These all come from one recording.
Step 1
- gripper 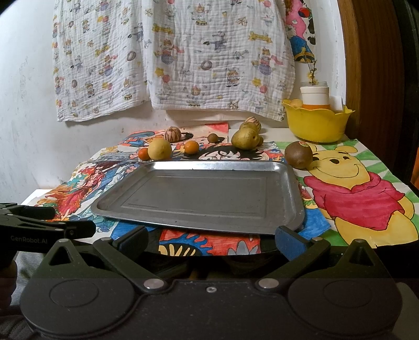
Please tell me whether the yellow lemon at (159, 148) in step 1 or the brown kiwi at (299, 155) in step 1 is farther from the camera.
yellow lemon
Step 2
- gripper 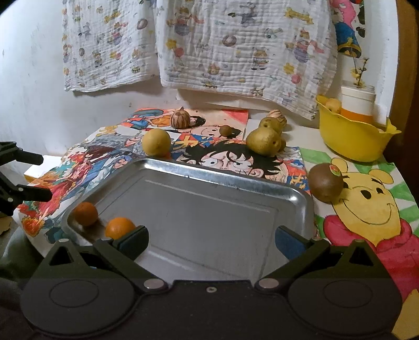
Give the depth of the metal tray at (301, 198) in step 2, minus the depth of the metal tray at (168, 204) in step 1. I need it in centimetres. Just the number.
-5
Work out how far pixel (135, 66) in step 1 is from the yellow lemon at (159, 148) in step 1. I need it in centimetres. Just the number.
37
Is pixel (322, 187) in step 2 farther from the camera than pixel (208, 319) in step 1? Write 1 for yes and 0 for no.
1
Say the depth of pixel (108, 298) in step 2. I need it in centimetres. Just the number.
4
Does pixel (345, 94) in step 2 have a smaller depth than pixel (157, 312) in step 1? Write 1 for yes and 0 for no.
0
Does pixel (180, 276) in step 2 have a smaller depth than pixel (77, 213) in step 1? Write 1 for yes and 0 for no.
1
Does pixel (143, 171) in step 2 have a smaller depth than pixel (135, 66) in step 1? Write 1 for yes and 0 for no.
1
